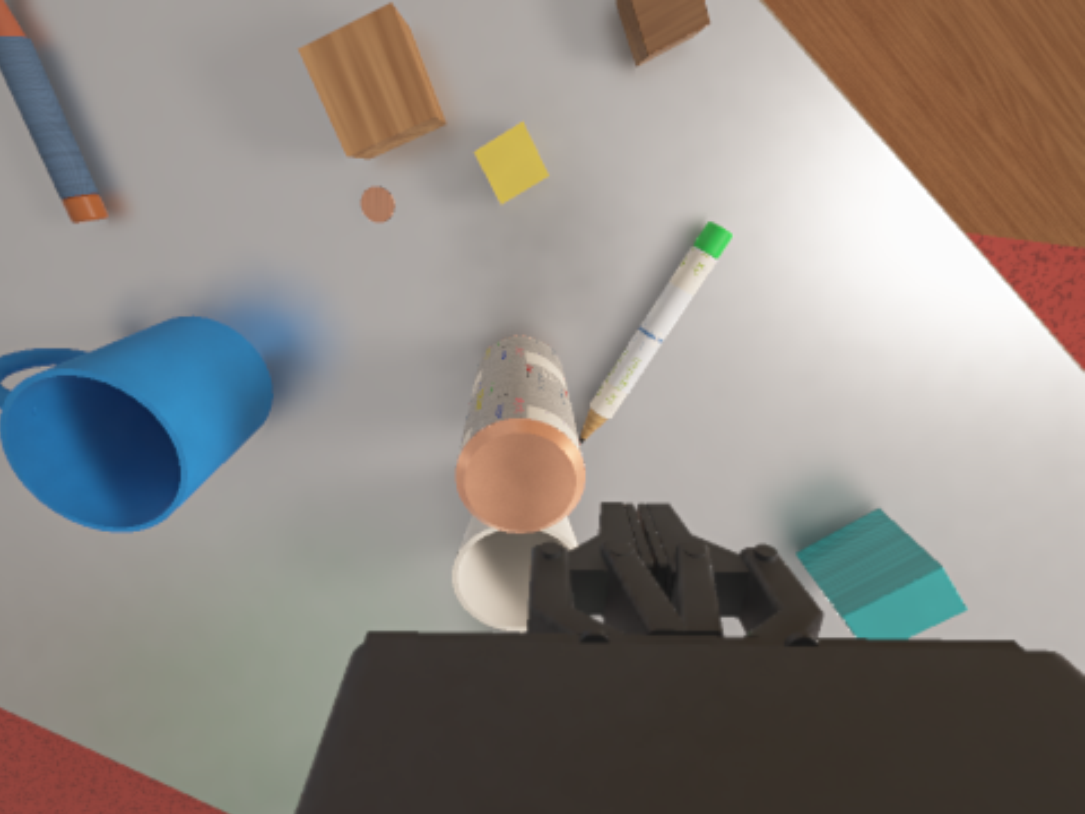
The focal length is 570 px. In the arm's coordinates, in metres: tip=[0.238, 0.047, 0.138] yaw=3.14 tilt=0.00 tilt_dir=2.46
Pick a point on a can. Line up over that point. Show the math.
Can: at (521, 439)
Spot straight below the gripper: (569, 327)
Error right in the image: about -0.029 m
Error up in the image: about -0.011 m
Image right, in the arm's axes = (cos(yaw), sin(yaw)) = (cos(3.14), sin(3.14)) = (-1.000, 0.002)
Image up, in the arm's axes = (-sin(yaw), cos(yaw)) = (-0.002, -1.000)
Move = error right * image right + error up * image up = -0.029 * (-1.000, 0.002) + (-0.011) * (-0.002, -1.000) = (0.029, 0.011) m
Target = tip + move = (0.238, 0.047) + (0.029, 0.011) = (0.267, 0.058) m
Length of the move = sqrt(0.029^2 + 0.011^2) = 0.031 m
Lined up already (within 0.02 m)? 0.031 >= 0.02, so no
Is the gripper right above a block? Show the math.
Block: at (511, 163)
Spot straight below the gripper: (569, 327)
Error right in the image: about -0.033 m
Error up in the image: about 0.087 m
Image right, in the arm's axes = (cos(yaw), sin(yaw)) = (cos(3.14), sin(3.14)) = (-1.000, 0.002)
Image up, in the arm's axes = (-sin(yaw), cos(yaw)) = (-0.002, -1.000)
Move = error right * image right + error up * image up = -0.033 * (-1.000, 0.002) + 0.087 * (-0.002, -1.000) = (0.033, -0.087) m
Target = tip + move = (0.238, 0.047) + (0.033, -0.087) = (0.271, -0.040) m
Length of the move = sqrt(0.033^2 + (-0.087)^2) = 0.093 m
Lined up (within 0.02 m)? 0.093 >= 0.02, so no
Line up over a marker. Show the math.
Marker: at (656, 324)
Spot straight below the gripper: (569, 327)
Error right in the image: about 0.048 m
Error up in the image: about 0.006 m
Image right, in the arm's axes = (cos(yaw), sin(yaw)) = (cos(3.14), sin(3.14)) = (-1.000, 0.002)
Image up, in the arm's axes = (-sin(yaw), cos(yaw)) = (-0.002, -1.000)
Move = error right * image right + error up * image up = 0.048 * (-1.000, 0.002) + 0.006 * (-0.002, -1.000) = (-0.048, -0.006) m
Target = tip + move = (0.238, 0.047) + (-0.048, -0.006) = (0.190, 0.041) m
Length of the move = sqrt((-0.048)^2 + (-0.006)^2) = 0.048 m
Lined up already (within 0.02 m)? 0.048 >= 0.02, so no
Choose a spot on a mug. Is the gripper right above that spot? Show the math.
Mug: at (114, 435)
Spot straight below the gripper: (569, 327)
Error right in the image: about -0.261 m
Error up in the image: about -0.052 m
Image right, in the arm's axes = (cos(yaw), sin(yaw)) = (cos(3.14), sin(3.14)) = (-1.000, 0.002)
Image up, in the arm's axes = (-sin(yaw), cos(yaw)) = (-0.002, -1.000)
Move = error right * image right + error up * image up = -0.261 * (-1.000, 0.002) + (-0.052) * (-0.002, -1.000) = (0.261, 0.051) m
Target = tip + move = (0.238, 0.047) + (0.261, 0.051) = (0.499, 0.098) m
Length of the move = sqrt(0.261^2 + 0.051^2) = 0.266 m
Lined up (within 0.02 m)? 0.266 >= 0.02, so no
